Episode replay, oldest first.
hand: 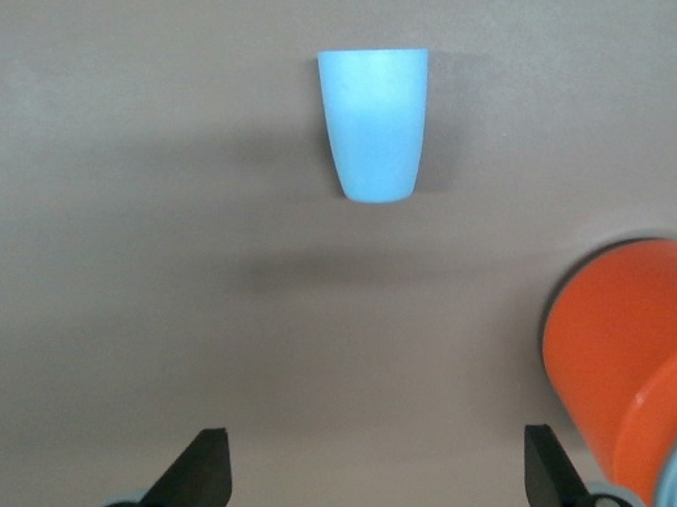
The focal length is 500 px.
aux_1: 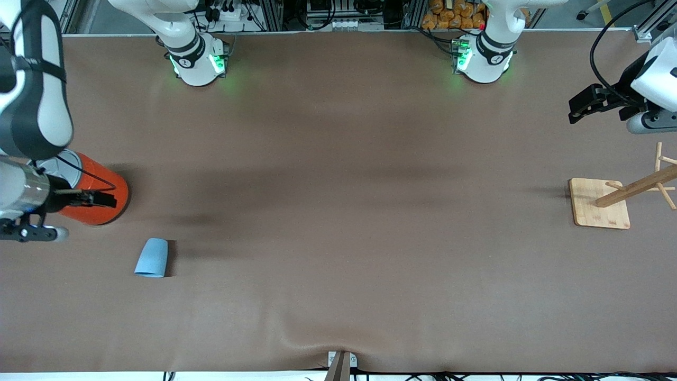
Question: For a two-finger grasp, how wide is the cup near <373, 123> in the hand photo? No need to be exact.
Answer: roughly 3in

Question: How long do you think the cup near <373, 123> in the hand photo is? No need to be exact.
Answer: roughly 4in

